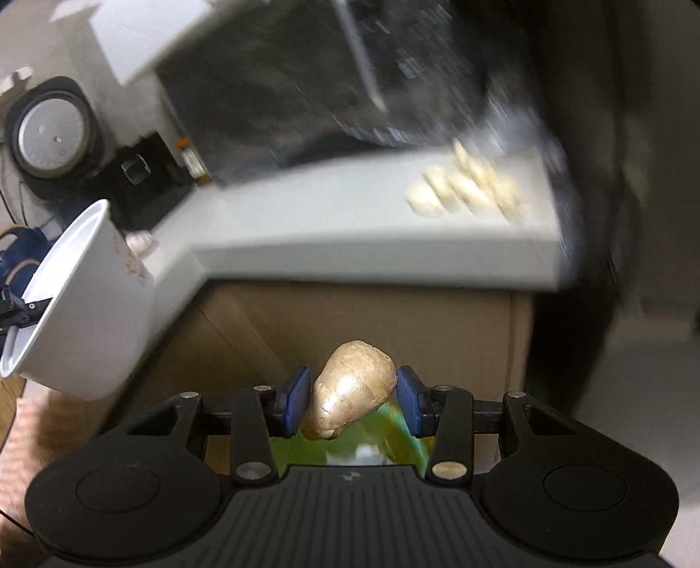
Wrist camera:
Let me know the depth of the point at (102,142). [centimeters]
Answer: approx. 63.9 centimeters
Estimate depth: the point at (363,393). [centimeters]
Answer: approx. 11.6 centimeters
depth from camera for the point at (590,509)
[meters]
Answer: approx. 0.036 meters
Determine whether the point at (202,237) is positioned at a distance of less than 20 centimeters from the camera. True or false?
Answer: false
